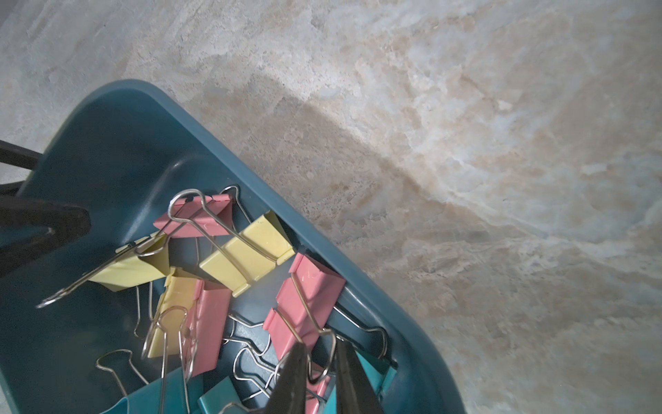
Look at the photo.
The physical width of the pink binder clip near column 208, row 314 comes out to 2.1 centimeters.
From the look of it, the yellow binder clip near column 258, row 249 is 14.4 centimeters from the camera.
Measured from the camera, the pink binder clip near column 208, row 314 is 14.9 centimeters away.
